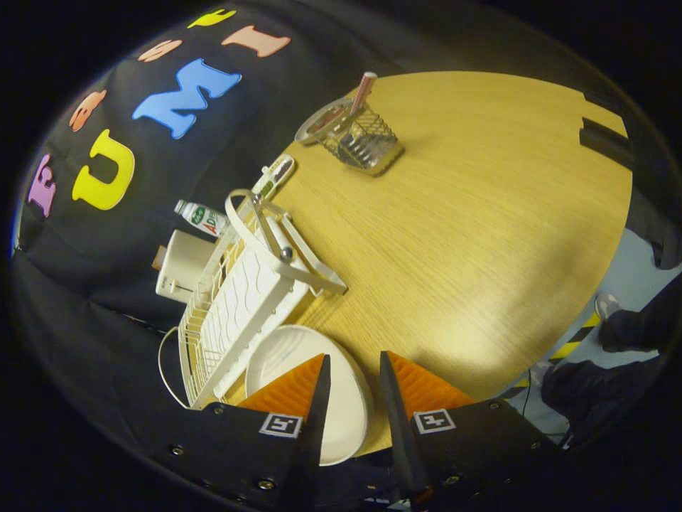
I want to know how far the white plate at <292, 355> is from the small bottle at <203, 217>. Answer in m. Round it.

0.42 meters

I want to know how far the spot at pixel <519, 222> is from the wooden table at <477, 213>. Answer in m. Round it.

0.04 meters

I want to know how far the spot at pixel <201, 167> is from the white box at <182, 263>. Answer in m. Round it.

0.46 meters

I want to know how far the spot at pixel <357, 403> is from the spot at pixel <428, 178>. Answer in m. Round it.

0.27 meters

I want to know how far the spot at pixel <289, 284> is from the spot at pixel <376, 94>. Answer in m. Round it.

0.62 meters

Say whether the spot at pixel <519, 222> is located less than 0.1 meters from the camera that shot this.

No

